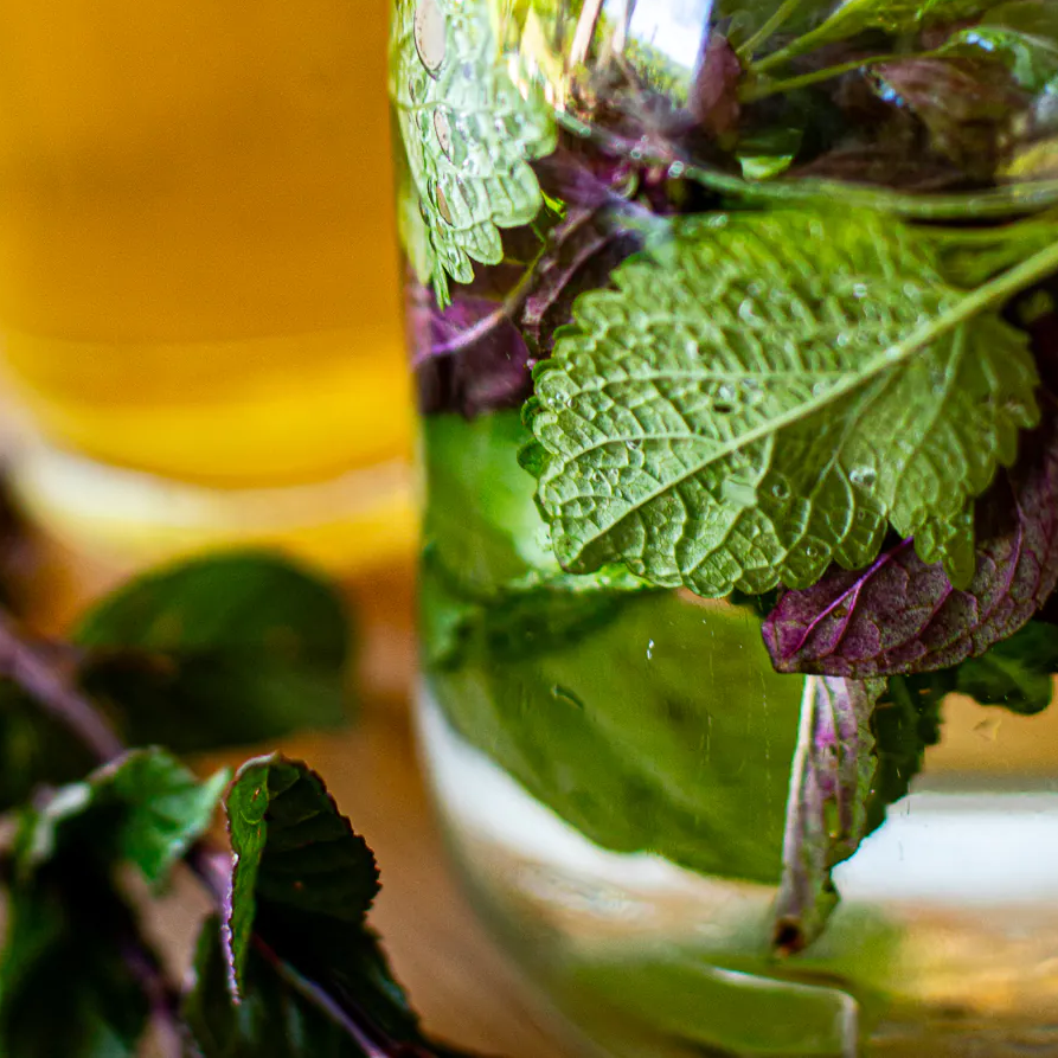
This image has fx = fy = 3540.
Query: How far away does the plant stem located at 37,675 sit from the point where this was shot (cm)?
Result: 36.6 cm.
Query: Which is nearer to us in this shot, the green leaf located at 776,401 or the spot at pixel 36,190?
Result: The green leaf located at 776,401.
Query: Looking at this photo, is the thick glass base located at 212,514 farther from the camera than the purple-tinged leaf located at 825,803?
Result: Yes.
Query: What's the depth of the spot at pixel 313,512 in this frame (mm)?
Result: 421 mm.
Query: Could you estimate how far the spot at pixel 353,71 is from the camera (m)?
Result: 0.378 m.
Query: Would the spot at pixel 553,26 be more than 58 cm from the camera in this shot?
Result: No.
